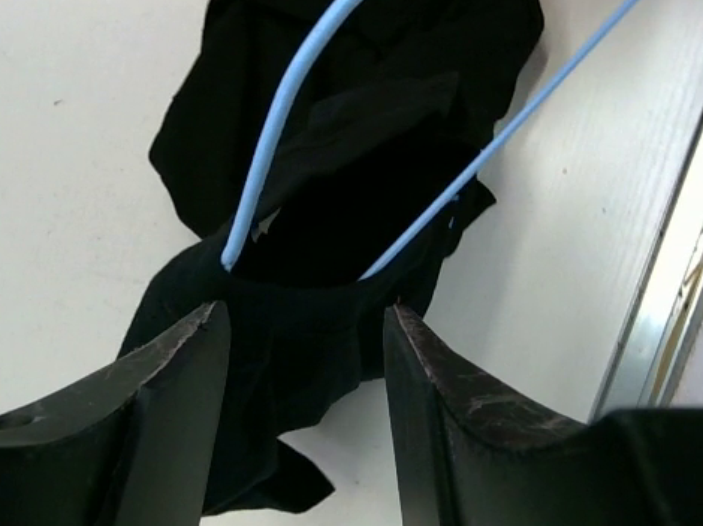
sideways offset the black cloth located at x=431, y=15 vs gripper
[mm] A rough figure will do.
Answer:
82 to the right
If we only count the gripper's forward direction, how far is the black cloth located at x=431, y=15 from the fingertips in mm? A rough figure will do. Just the number.
Answer:
331
